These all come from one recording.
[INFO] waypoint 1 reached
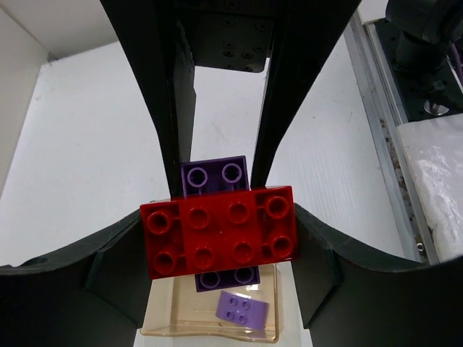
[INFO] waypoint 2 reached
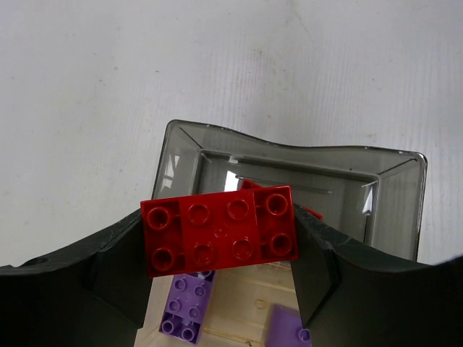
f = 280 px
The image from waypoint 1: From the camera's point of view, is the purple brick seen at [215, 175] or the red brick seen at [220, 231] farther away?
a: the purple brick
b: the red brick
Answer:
a
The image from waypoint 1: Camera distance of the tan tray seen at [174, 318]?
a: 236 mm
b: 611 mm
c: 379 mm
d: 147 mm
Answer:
c
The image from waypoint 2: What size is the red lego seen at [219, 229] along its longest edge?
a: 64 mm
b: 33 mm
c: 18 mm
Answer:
a
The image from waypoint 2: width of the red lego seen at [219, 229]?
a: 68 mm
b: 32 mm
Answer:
b
